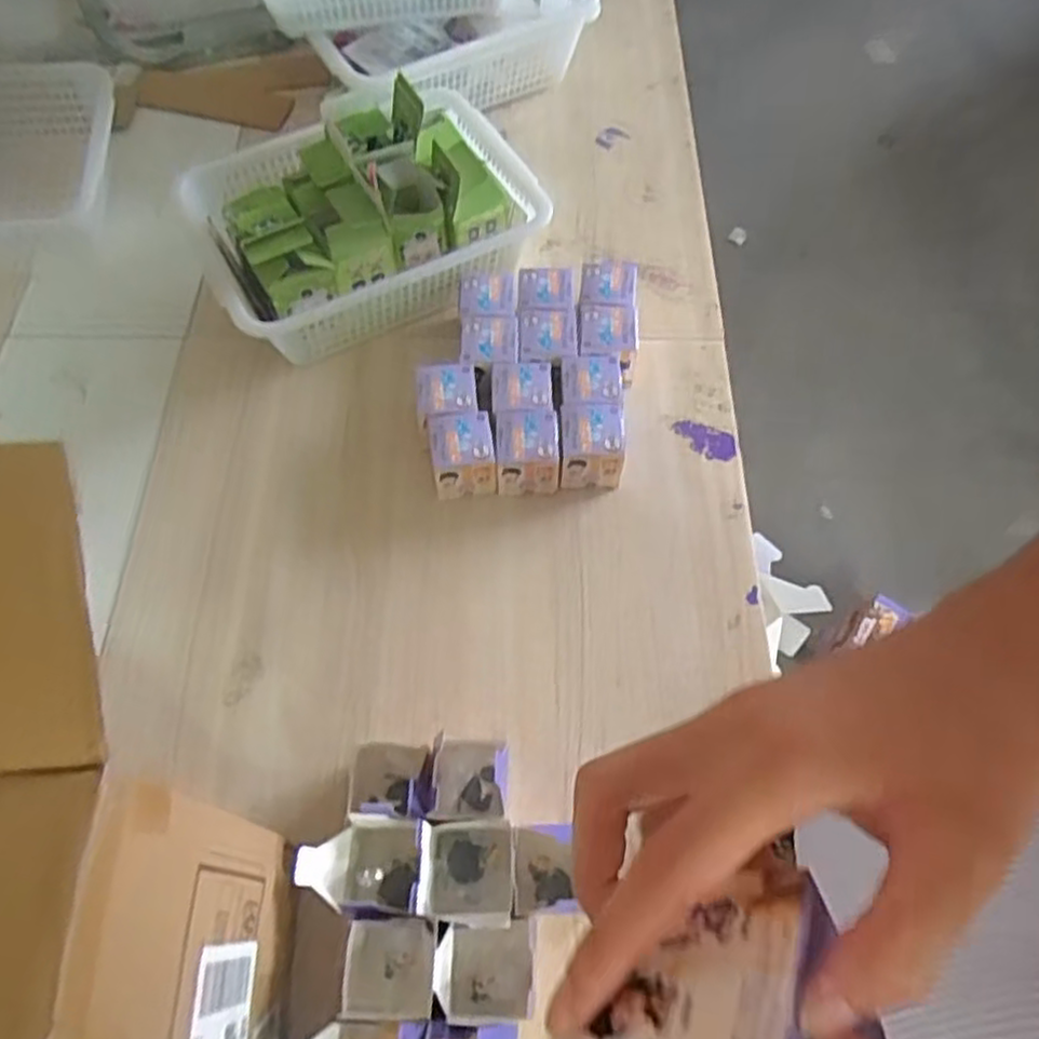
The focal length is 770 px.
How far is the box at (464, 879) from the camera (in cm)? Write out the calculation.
Edge pixels: (466, 822), (466, 924)
Real span ≈ 7.4 cm
Span in the image = 924 - 822 = 102 px
Distance from the camera = focal length · real span / span in the image = 770 · 7.4 / 102 = 55.9 cm
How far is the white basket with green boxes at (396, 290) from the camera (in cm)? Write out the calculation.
Edge pixels: (206, 281), (527, 165)
Real span ≈ 37.4 cm
Span in the image = √((527 - 206)² + (281 - 165)²) = 341 px
Distance from the camera = focal length · real span / span in the image = 770 · 37.4 / 341 = 84.5 cm
